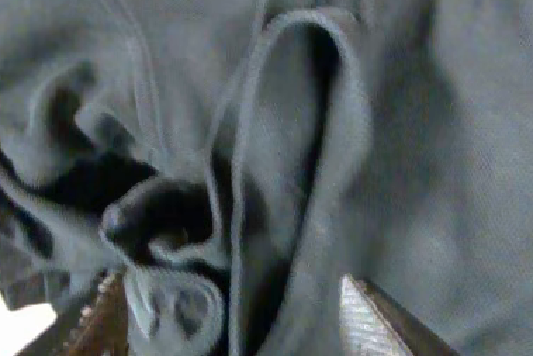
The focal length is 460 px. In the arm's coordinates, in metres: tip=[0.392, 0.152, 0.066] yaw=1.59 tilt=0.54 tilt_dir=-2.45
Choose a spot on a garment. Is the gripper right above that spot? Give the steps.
Garment: pixel (228, 89)
Going straight down, the gripper lands at: (285, 255)
Offset right in the image ≈ -0.024 m
Offset up in the image ≈ 0.047 m
Image right, in the arm's axes = (cos(yaw), sin(yaw)) = (cos(1.59), sin(1.59)) = (-0.019, 1.000)
Image up, in the arm's axes = (-sin(yaw), cos(yaw)) = (-1.000, -0.019)
Move = offset right × image right + offset up × image up = -0.024 × (-0.019, 1.000) + 0.047 × (-1.000, -0.019) = (-0.047, -0.025) m
Goal = tip + move = (0.392, 0.152) + (-0.047, -0.025) = (0.345, 0.127) m
Length of the move = √((-0.047)² + (-0.025)²) = 0.053 m
Lined up (within 0.02 m)? 0.053 ≥ 0.02, so no
